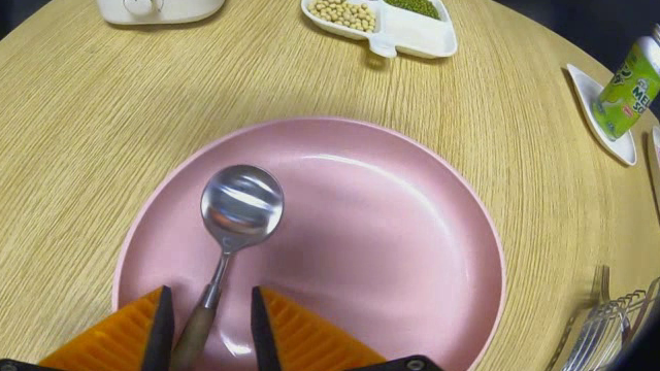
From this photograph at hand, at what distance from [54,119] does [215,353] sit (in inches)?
9.30

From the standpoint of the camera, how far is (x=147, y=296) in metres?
0.123

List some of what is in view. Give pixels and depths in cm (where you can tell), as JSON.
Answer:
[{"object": "round wooden desk", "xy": [8, 165], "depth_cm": 17.0}, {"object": "pink plate", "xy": [369, 237], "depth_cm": 20.1}, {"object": "wire cutlery holder", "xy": [596, 335]}, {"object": "divided bean tray", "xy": [380, 12], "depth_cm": 30.5}]

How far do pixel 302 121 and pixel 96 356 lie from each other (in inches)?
6.99

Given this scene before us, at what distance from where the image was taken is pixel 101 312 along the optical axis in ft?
0.482

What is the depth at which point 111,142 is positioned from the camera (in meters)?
0.201

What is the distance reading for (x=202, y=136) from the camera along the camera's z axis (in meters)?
0.218

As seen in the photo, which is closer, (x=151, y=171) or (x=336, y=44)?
(x=151, y=171)

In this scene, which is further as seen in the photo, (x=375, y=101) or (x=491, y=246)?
(x=375, y=101)

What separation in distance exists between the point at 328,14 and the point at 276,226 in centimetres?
24.4

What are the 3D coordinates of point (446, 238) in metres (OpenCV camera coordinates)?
(0.076, 0.039, 0.206)

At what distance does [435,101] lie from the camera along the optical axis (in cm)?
27.9

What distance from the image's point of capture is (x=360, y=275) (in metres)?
0.190

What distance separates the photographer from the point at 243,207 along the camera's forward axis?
18.0 centimetres

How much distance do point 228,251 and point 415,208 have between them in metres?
0.118

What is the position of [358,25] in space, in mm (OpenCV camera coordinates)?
(39, -172, 294)

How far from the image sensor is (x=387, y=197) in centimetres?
21.4

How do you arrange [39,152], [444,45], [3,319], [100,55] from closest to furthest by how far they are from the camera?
1. [3,319]
2. [39,152]
3. [100,55]
4. [444,45]
